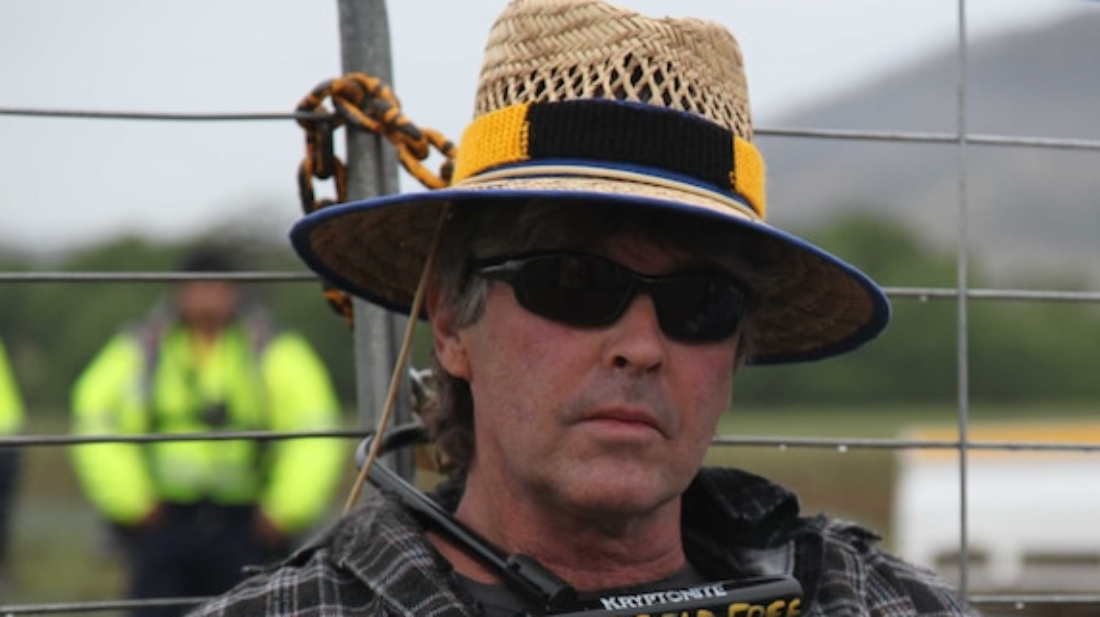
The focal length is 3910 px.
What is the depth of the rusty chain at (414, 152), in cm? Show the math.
Edge pixels: (352, 72), (352, 319)
Actual span: about 30.5 cm
Span in pixels = 319 - 72 = 247 px
Depth = focal length * actual span / span in pixels = 3910 * 30.5 / 247 = 482.8 cm
